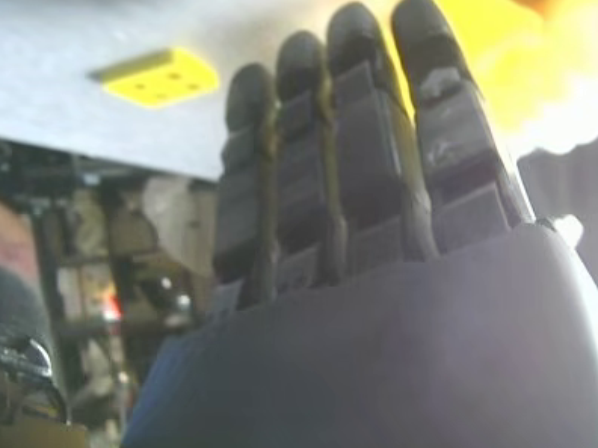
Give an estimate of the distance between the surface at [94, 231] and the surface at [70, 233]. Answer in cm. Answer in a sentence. The real-world distance between the surface at [94, 231] and the surface at [70, 233] is approximately 6.3 cm.
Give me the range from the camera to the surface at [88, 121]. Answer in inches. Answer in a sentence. Along the camera's viewing axis, the surface at [88, 121] is 11.1 in out.
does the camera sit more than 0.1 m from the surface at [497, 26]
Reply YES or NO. YES
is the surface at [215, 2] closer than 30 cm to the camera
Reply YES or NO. YES
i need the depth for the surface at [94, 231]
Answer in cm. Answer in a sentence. The z-distance from the camera to the surface at [94, 231] is 138.1 cm.
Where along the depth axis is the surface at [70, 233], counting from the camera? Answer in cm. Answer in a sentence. The distance between the lens and the surface at [70, 233] is 134.6 cm.
